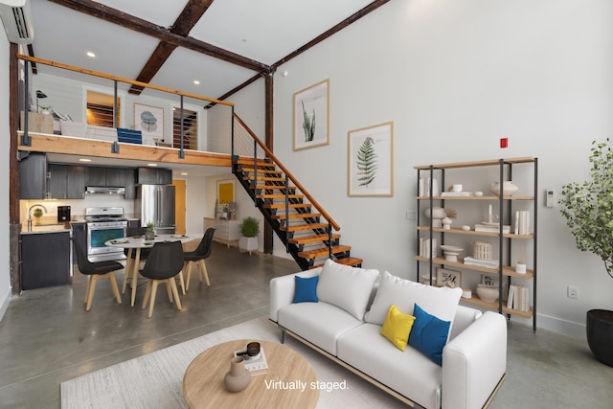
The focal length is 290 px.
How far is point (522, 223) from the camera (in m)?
3.027
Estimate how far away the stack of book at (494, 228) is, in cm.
324.2
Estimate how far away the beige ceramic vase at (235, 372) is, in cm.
151.3
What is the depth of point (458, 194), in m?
3.408
